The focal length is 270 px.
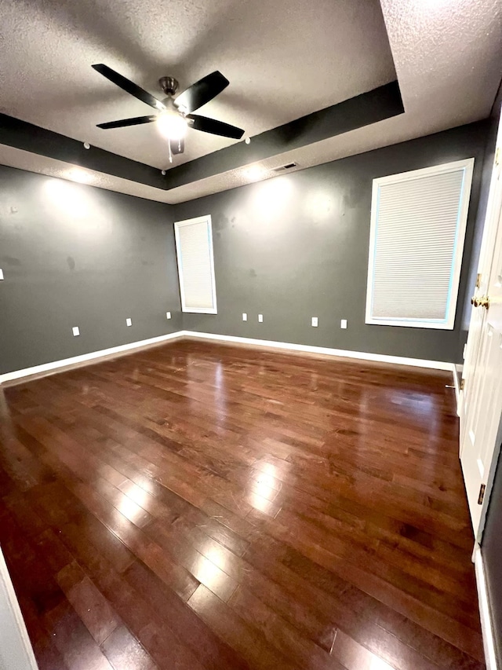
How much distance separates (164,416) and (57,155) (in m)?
3.13

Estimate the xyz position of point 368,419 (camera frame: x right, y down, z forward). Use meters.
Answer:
(0.95, 0.68, 2.17)

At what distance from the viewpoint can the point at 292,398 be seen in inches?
101

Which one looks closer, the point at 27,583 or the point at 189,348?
the point at 27,583

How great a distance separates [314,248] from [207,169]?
1.83 meters

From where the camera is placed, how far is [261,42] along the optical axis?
6.22ft

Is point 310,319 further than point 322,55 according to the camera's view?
Yes

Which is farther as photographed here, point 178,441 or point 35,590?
point 178,441

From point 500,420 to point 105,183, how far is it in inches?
190

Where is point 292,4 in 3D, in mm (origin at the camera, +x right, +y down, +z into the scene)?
(251, -2009, 1634)

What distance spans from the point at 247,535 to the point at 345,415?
1313mm

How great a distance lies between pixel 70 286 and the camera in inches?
151

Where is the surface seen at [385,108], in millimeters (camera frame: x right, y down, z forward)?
(1196, -2015, 2387)

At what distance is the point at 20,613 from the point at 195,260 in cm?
470

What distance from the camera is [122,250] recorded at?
441 cm

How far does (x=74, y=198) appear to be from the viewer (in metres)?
3.76

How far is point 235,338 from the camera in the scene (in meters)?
4.80

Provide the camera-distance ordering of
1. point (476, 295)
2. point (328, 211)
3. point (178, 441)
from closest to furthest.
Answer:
1. point (476, 295)
2. point (178, 441)
3. point (328, 211)

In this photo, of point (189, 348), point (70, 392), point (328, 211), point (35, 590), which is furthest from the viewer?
point (189, 348)

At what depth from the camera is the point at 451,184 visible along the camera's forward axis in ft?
8.95

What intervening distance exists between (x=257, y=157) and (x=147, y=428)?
3.21 meters

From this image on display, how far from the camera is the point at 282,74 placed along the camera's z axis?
221 cm

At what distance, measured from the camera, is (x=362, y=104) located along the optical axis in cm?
248
